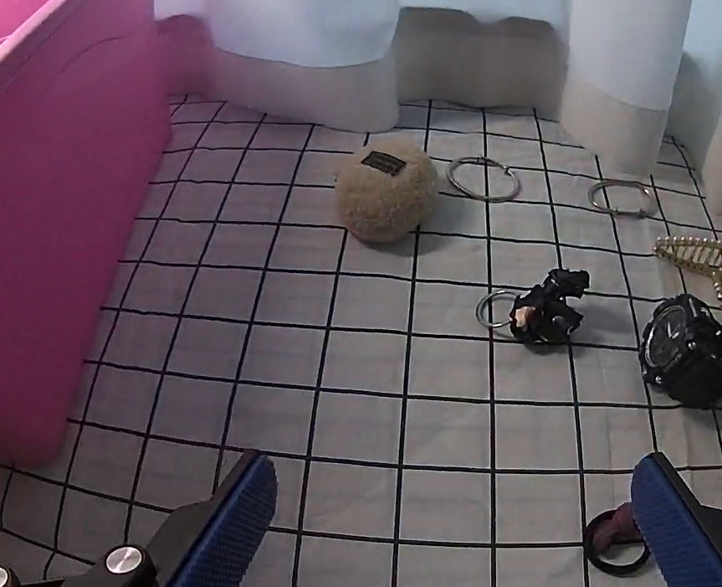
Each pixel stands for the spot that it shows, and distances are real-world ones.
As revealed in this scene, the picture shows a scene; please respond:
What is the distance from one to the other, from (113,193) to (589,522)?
0.35 meters

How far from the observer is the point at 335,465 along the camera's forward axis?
0.25 meters

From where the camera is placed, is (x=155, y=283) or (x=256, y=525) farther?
(x=155, y=283)

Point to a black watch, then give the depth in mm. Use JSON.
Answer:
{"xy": [698, 356], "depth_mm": 223}

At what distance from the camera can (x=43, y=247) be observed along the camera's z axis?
23.5 centimetres

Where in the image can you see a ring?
(542, 310)

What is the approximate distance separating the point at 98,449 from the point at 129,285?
11.3cm

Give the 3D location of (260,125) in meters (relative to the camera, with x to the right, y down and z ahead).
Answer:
(-0.089, -0.143, 0.420)

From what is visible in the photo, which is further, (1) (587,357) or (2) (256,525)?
(1) (587,357)

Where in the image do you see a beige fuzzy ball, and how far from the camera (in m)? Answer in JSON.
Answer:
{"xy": [384, 194], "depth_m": 0.310}

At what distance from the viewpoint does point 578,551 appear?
21.6 centimetres

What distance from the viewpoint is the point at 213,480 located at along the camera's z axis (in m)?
0.25

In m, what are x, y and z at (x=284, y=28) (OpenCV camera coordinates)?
(-0.061, -0.188, 0.333)

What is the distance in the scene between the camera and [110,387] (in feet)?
0.93

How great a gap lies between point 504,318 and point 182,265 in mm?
213

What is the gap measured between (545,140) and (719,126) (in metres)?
0.15

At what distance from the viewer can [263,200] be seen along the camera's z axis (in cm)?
36.5

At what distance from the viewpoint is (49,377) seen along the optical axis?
9.78 inches

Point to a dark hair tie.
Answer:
(612, 543)

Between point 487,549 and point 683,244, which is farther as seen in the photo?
point 683,244

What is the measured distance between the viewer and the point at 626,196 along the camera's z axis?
14.11 inches
